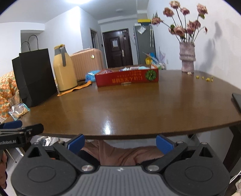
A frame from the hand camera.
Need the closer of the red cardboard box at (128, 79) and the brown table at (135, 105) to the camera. It's the brown table.
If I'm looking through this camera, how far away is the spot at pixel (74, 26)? Around 91.1in.
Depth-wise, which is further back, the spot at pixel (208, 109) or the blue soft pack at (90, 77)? Farther: the blue soft pack at (90, 77)
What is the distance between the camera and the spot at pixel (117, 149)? The camera is 17.6in from the spot at pixel (117, 149).
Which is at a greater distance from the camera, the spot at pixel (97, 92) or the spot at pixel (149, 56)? the spot at pixel (149, 56)
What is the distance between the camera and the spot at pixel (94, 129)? The camera is 9.9in from the spot at pixel (94, 129).
